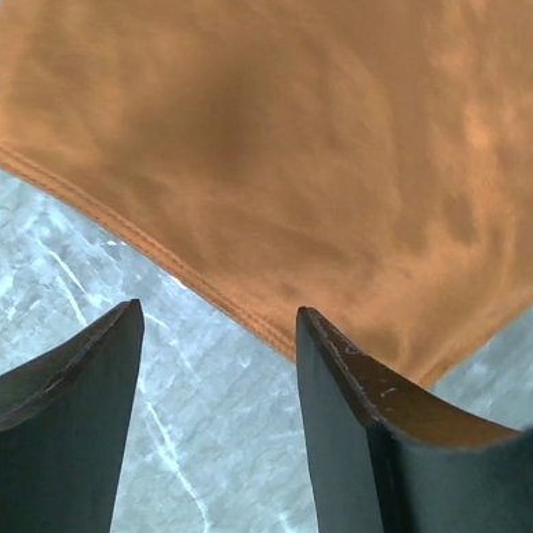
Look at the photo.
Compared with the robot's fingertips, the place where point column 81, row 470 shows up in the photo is lower.
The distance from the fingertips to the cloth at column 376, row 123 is 10.5 centimetres.
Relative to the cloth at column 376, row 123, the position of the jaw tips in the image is lower.
